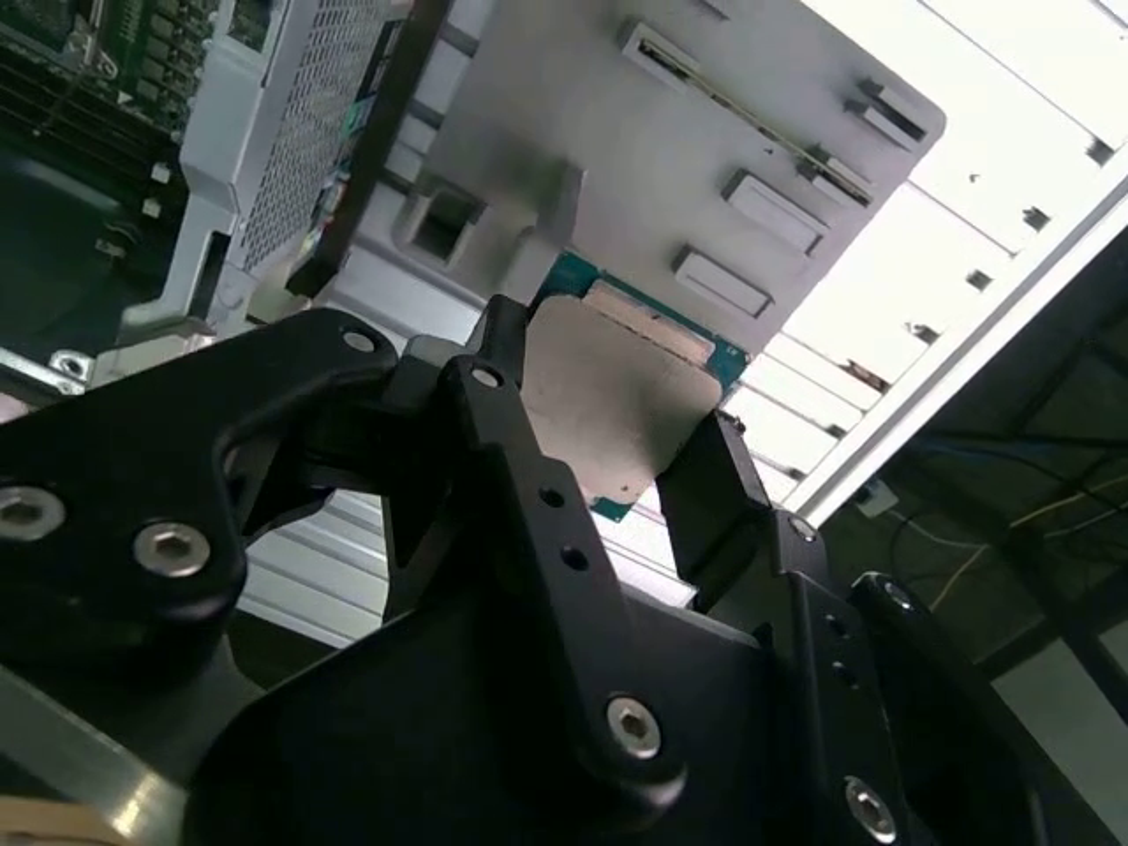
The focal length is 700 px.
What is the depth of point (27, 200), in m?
0.335
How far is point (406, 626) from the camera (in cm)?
7.3
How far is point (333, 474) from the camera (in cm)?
10.5
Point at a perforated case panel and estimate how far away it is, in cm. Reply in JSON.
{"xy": [298, 122], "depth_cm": 24.7}
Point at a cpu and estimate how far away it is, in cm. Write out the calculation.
Location: (628, 420)
Opposite edges: (529, 320), (683, 445)
Span in the image = sqrt((683 - 529)**2 + (445 - 320)**2) = 198 px
Physical span ~ 4.4 cm
Distance = focal length * physical span / span in the image = 700 * 4.4 / 198 = 15.6 cm
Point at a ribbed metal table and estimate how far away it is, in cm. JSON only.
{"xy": [933, 267], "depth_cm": 39.0}
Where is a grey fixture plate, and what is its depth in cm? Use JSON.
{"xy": [776, 122], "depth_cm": 34.7}
